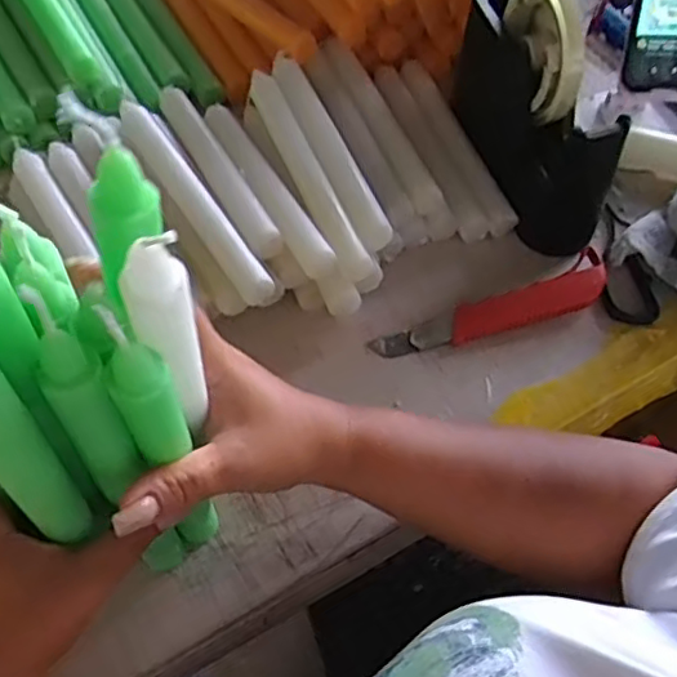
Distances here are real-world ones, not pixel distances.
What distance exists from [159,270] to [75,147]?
0.366 meters

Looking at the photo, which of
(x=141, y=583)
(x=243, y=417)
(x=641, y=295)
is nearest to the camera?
(x=243, y=417)

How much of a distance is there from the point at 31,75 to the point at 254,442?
42.4 cm

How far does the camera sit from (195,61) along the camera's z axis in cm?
64.8

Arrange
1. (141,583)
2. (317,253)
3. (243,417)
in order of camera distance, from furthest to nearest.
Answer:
(317,253)
(141,583)
(243,417)

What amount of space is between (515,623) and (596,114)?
0.497 metres

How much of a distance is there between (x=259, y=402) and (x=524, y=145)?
1.123 feet

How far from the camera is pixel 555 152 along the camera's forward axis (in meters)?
0.547

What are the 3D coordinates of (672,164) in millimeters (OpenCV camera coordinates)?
(258, -132, 574)

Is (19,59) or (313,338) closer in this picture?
(313,338)

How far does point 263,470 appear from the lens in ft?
1.065

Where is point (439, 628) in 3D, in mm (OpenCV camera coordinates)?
(45, 131, 315)

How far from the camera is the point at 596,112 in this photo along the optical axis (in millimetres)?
648

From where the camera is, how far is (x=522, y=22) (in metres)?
0.532

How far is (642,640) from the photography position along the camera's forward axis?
0.265m

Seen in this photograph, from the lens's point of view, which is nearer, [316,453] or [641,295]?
[316,453]

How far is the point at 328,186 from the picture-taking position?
518 mm

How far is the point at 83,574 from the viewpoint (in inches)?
12.45

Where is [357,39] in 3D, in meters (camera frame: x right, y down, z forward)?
(0.017, -0.244, 0.640)

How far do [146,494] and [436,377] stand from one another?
0.242m

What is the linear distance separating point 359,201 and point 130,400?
27.9 cm

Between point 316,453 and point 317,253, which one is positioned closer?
point 316,453

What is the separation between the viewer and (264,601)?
40.5 cm
